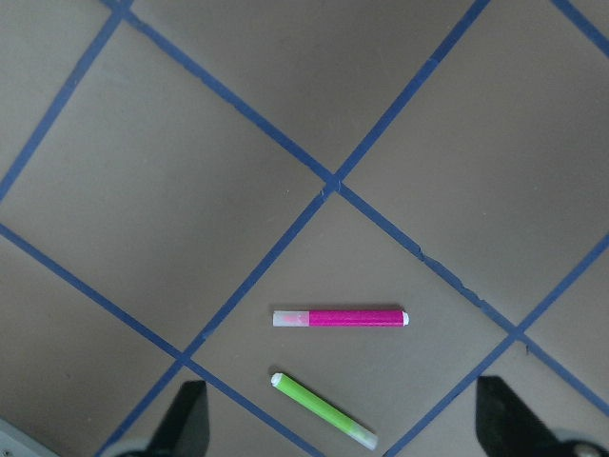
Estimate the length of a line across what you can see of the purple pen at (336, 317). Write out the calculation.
Physical span ≈ 13.2 cm
Opposite edges: (273, 317), (408, 317)
Apparent span = 408 - 273 = 135 px
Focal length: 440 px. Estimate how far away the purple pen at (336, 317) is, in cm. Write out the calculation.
Distance = focal length * physical span / apparent span = 440 * 13.2 / 135 = 43.0 cm
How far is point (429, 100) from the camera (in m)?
0.388
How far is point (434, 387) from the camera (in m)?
0.453
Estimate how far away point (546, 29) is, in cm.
37.3
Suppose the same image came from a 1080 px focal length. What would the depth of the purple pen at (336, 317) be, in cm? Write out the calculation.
Distance = focal length * physical span / apparent span = 1080 * 13.2 / 135 = 105.6 cm
